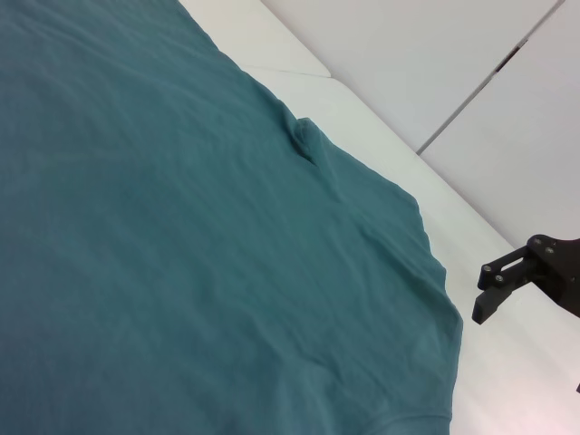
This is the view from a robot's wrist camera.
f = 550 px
- How much distance separates the camera from point x=166, y=372 (centimeters)?
- The distance from the camera to point x=166, y=372 is 26.1 cm.
- Has point x=293, y=360 got more than 40 cm of space between it and the camera? (yes/no)
- No.
- What's the spatial distance between point x=293, y=360 and point x=329, y=138 (centimeters)?
- The distance separating point x=293, y=360 and point x=329, y=138 is roughly 36.2 cm.
- Which one's further back, point x=535, y=293 or point x=312, y=171?
- Checking point x=535, y=293 against point x=312, y=171, the farther from the camera turns out to be point x=535, y=293.
